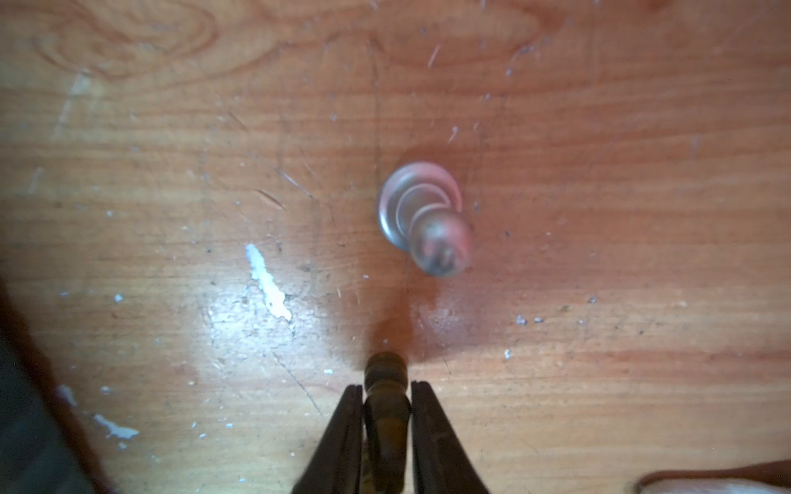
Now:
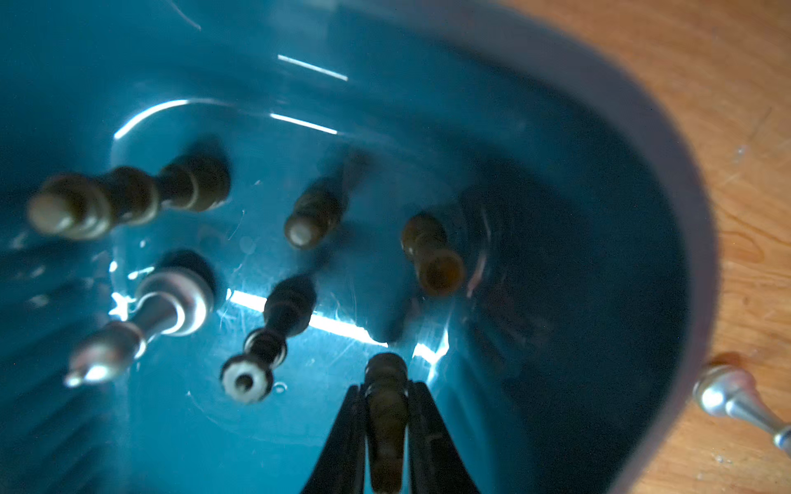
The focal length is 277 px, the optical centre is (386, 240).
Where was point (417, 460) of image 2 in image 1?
on the gripper
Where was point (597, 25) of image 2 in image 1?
out of view
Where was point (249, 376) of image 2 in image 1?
moved
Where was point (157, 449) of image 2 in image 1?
out of view
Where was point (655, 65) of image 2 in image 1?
out of view
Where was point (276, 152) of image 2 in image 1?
out of view
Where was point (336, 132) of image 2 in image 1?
out of view
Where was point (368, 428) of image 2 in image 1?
on the gripper
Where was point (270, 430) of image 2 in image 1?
out of view
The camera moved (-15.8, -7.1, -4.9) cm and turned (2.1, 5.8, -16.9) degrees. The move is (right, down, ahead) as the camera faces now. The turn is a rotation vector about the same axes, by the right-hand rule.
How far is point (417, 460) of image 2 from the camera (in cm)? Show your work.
Match in image 1: it moves with the camera, so can't triangulate
Depth: about 5.9 cm
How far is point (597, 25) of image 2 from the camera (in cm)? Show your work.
Match in image 1: out of view, so can't triangulate
Depth: about 9.1 cm
